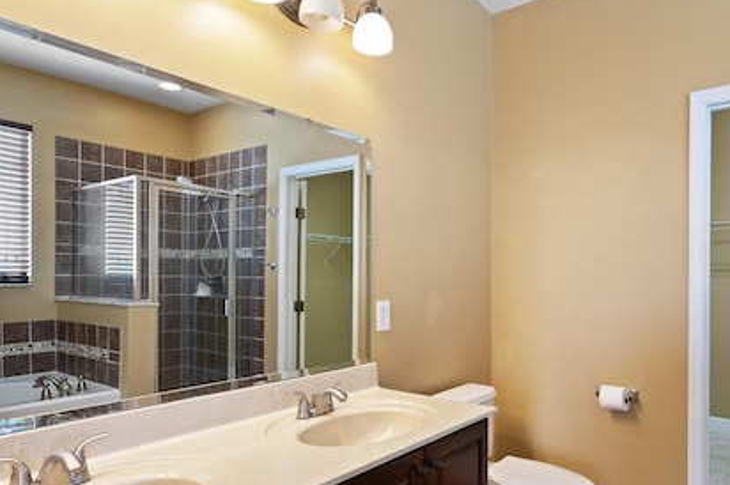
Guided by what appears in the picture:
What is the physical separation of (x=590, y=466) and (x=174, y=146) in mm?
2340

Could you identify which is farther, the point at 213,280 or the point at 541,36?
the point at 541,36

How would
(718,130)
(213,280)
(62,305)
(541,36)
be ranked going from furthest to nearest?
(718,130)
(541,36)
(213,280)
(62,305)

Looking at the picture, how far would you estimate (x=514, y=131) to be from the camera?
2.71 m

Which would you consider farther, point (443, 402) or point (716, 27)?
point (716, 27)

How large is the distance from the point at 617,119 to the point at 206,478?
2325mm

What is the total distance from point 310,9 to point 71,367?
126cm

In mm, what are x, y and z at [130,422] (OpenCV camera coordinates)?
(-585, 462, 1279)

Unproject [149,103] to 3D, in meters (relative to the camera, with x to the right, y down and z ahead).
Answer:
(-0.58, -0.37, 1.46)

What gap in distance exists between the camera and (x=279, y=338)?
173 centimetres

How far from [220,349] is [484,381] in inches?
63.5

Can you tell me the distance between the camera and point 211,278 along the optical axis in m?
1.60

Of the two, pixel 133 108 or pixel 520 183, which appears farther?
pixel 520 183

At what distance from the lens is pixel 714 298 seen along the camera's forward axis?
363 centimetres

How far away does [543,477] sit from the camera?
1916 mm

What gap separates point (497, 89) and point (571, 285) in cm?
121

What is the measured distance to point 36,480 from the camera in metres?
1.04

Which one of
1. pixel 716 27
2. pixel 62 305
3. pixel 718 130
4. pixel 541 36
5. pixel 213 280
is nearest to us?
pixel 62 305

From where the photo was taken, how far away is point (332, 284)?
1955mm

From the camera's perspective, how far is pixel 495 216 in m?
2.75

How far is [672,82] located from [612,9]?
1.65 feet

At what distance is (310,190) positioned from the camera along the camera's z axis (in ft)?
6.24

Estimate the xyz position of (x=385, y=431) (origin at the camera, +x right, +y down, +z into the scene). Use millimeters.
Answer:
(78, 675, 1681)
